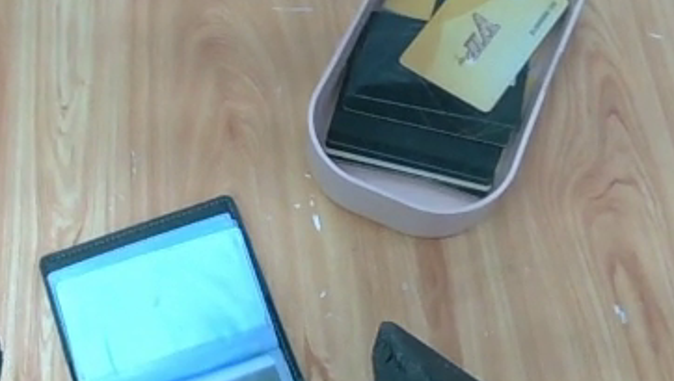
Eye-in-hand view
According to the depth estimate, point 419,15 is 45.1 centimetres from the camera.
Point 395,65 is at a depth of 43.4 centimetres.
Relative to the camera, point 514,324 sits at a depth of 40.2 centimetres.
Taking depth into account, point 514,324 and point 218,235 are 15.0 centimetres apart.
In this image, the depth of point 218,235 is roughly 39.6 centimetres.
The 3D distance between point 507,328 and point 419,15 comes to 17.3 centimetres.
